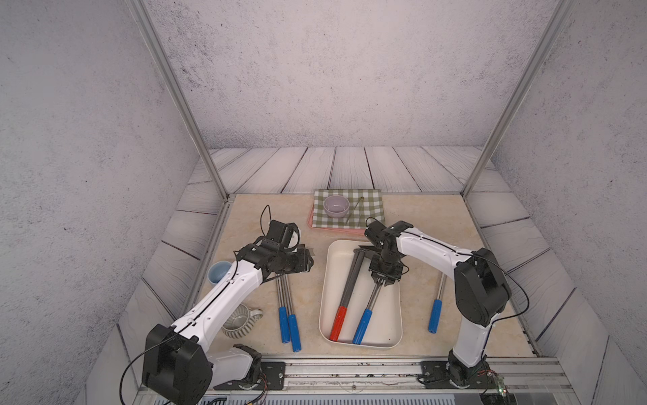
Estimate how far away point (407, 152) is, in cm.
110.0
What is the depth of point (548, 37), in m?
0.762
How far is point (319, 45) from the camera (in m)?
0.801
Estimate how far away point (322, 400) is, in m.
0.710
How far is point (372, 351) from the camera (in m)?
0.792
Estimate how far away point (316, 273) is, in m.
0.985
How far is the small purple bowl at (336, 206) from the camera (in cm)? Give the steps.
Opposite edges: (323, 206), (348, 206)
Real size: about 11.1 cm
Apparent size = 348 - 323 = 25 px
Focal length: about 250 px
Depth = focal length * real size / apparent size = 250 * 11.1 / 25 = 111.0 cm
